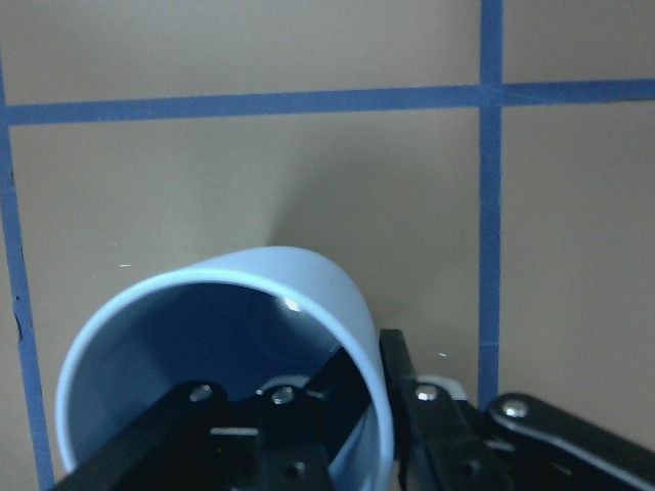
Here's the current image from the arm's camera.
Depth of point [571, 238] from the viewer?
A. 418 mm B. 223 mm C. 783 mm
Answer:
B. 223 mm
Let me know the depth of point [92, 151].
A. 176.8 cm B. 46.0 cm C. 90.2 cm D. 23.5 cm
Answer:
D. 23.5 cm
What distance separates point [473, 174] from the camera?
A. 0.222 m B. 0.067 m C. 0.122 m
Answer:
A. 0.222 m
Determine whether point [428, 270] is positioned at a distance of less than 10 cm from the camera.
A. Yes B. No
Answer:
B. No
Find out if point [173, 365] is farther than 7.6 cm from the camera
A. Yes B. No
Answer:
A. Yes
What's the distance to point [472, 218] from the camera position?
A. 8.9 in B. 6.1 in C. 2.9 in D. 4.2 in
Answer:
A. 8.9 in
